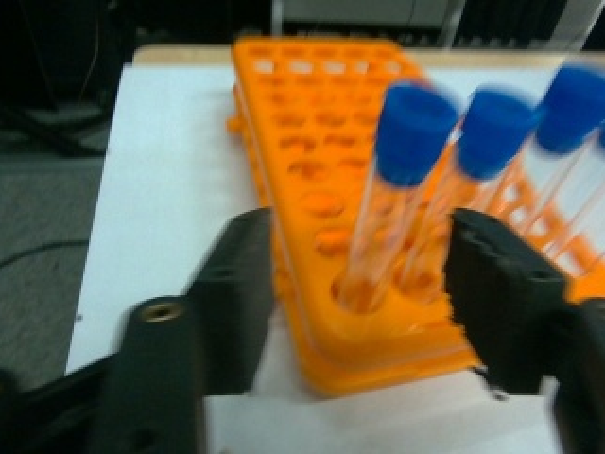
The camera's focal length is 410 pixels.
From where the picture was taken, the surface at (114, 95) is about 1394 mm away.
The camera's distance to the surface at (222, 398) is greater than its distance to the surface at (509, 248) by 79 mm.
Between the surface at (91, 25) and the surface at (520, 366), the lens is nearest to the surface at (520, 366).
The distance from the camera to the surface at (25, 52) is 1116 mm.
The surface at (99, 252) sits 205 mm from the camera.
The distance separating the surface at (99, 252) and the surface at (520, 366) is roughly 192 mm.
